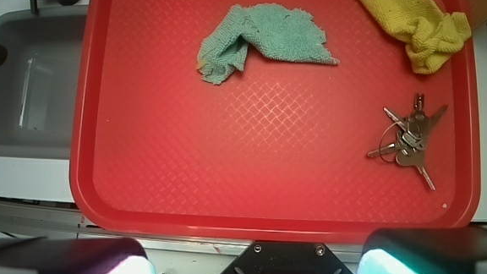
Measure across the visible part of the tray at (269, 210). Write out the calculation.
True size ≈ 41.6 cm
Opposite edges: (78, 87), (476, 103)
Size in pixels = √((476 − 78)² + (103 − 87)²) = 398 px
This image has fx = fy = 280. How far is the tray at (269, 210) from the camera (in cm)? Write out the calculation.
Depth = focal length × true size ÷ size in pixels = 280 × 41.6 ÷ 398 = 29.3 cm
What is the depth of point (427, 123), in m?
0.281
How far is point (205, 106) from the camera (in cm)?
29.4
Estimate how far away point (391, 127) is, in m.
0.286
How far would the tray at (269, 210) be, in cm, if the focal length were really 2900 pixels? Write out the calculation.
Depth = focal length × true size ÷ size in pixels = 2900 × 41.6 ÷ 398 = 303.1 cm
